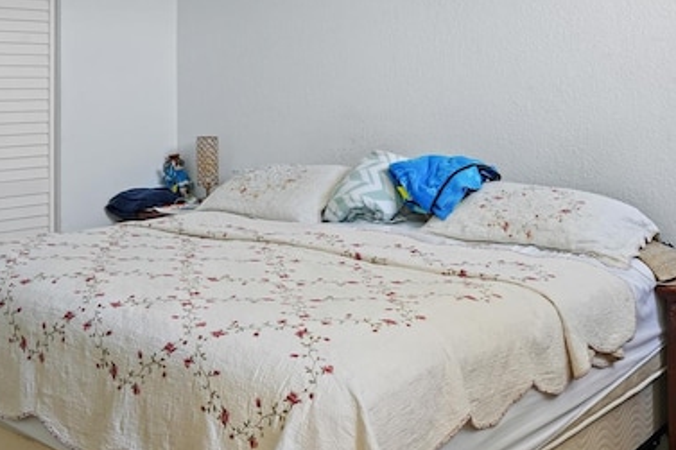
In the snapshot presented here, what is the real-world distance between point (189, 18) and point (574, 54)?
7.00 ft

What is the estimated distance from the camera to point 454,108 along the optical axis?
365cm

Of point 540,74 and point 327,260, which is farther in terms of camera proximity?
point 540,74

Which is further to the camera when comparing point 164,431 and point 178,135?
point 178,135

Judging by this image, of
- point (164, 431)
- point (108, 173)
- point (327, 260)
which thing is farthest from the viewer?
point (108, 173)

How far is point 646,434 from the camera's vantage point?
291 centimetres

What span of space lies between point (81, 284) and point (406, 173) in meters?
1.50

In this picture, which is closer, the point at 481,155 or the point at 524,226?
the point at 524,226

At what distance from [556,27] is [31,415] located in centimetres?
235

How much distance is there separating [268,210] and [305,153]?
639mm

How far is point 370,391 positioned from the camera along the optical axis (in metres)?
1.70

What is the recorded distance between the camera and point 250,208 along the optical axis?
368 centimetres

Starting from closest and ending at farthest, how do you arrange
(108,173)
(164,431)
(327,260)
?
(164,431), (327,260), (108,173)

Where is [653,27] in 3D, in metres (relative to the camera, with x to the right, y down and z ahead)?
(1.11, -0.70, 3.14)

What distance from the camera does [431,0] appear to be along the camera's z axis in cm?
366

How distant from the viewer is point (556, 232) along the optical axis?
2.91 m

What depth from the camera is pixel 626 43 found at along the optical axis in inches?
126

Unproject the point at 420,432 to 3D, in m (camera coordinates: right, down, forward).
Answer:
(0.16, 0.42, 1.79)

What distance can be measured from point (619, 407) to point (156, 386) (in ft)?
4.87

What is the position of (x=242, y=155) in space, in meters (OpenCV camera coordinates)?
(-0.49, -0.36, 4.42)

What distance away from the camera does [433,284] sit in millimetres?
2378

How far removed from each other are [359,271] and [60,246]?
101 centimetres

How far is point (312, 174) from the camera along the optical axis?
3707mm
